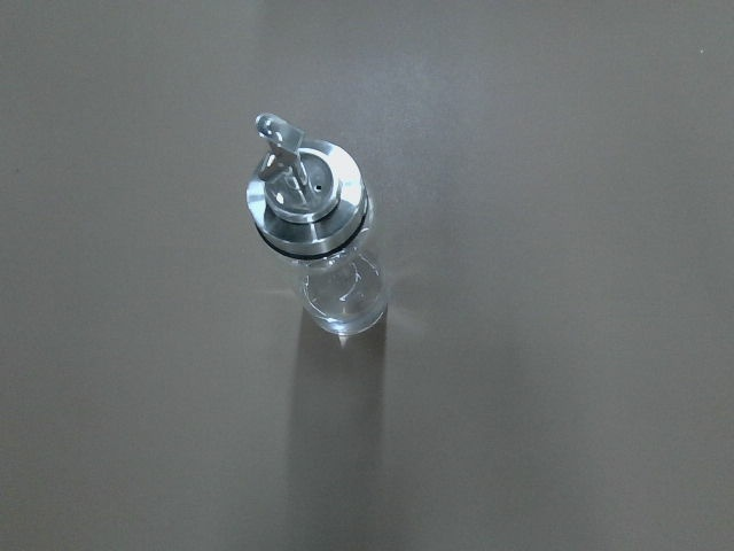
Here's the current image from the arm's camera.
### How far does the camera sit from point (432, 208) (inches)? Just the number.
15.9

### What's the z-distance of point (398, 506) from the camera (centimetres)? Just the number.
34.3

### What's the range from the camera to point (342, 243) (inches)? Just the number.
9.3

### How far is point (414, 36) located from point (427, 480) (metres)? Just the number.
0.353

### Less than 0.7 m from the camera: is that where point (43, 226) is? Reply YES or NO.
YES.

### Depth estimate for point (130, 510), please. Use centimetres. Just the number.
35.0

